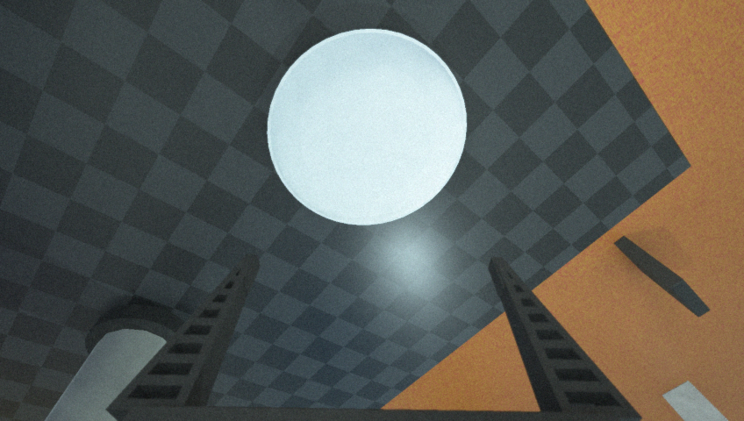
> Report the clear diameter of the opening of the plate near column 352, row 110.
5.9 in
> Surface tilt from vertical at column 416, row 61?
69 degrees
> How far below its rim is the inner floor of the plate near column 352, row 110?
0.4 in
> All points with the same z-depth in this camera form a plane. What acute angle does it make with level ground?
32 degrees
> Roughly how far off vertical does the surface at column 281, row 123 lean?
65 degrees
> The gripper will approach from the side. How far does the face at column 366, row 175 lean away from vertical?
90 degrees
